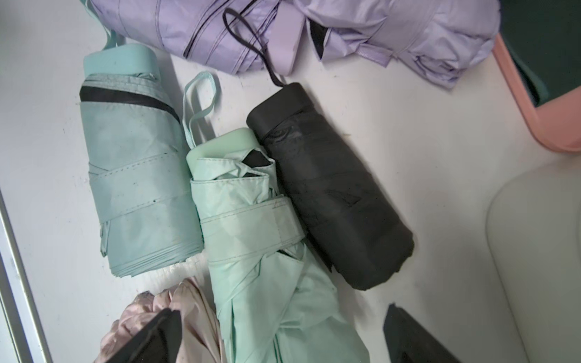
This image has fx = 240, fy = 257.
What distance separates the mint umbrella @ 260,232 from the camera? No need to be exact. 15 cm
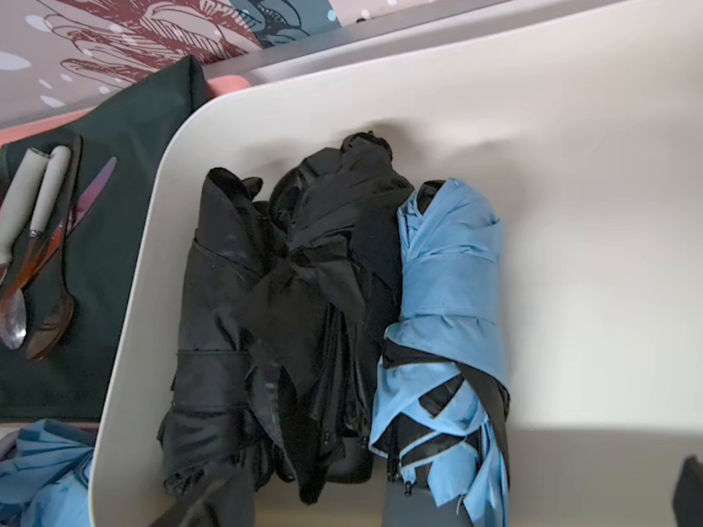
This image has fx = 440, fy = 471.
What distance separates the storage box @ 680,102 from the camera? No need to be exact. 22 cm
